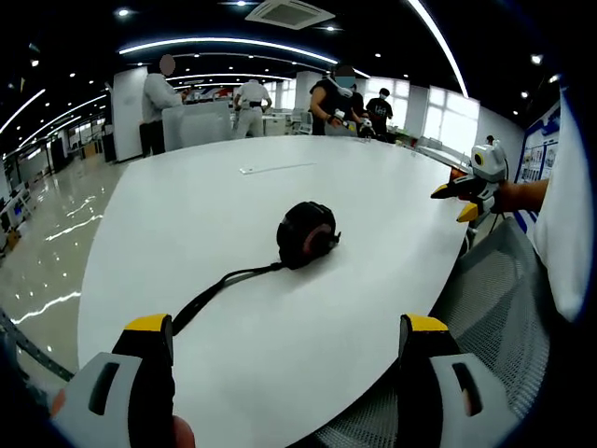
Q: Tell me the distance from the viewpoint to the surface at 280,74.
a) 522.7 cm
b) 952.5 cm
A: a
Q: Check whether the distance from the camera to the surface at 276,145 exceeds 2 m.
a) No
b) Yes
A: a
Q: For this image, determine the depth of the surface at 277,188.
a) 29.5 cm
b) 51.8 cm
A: b
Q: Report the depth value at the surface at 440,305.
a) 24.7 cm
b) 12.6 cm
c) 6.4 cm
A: a
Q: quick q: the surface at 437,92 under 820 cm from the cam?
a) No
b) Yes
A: b
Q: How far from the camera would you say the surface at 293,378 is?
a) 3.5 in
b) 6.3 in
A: b
